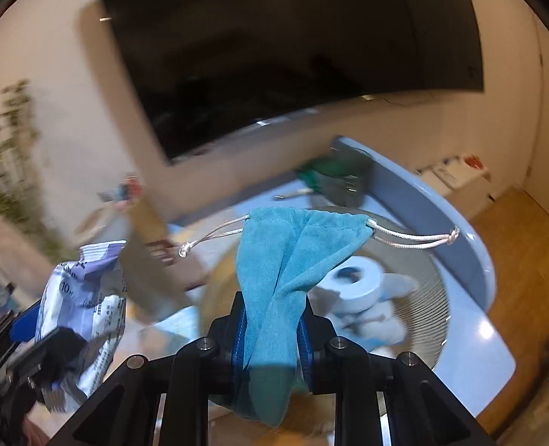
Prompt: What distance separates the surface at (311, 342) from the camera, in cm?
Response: 7.7 cm.

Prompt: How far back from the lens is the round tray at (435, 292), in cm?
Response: 21.2 cm.

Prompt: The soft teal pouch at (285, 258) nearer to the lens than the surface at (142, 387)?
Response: No.

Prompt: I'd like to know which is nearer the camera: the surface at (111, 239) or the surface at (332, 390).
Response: The surface at (332, 390).

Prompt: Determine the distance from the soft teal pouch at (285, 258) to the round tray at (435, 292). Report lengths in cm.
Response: 21.2 cm.

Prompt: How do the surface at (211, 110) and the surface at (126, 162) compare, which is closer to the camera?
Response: The surface at (211, 110).

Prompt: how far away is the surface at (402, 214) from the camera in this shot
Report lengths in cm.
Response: 37.8 cm.

